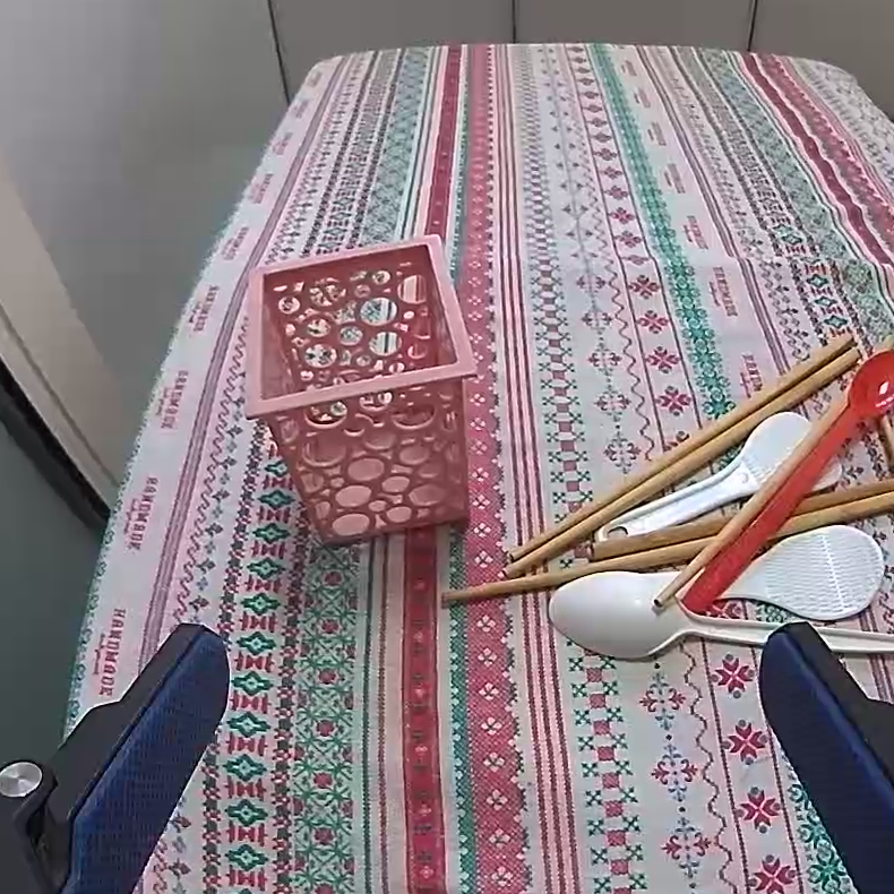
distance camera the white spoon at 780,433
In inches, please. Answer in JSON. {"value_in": 13}
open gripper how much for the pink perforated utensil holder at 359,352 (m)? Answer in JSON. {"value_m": 0.08}
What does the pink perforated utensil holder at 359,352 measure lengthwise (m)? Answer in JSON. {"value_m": 0.12}
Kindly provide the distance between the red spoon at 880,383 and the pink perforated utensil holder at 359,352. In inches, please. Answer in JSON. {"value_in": 10}
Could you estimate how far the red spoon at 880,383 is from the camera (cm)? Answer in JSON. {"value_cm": 33}
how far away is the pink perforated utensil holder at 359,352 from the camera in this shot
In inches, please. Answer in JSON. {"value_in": 12}
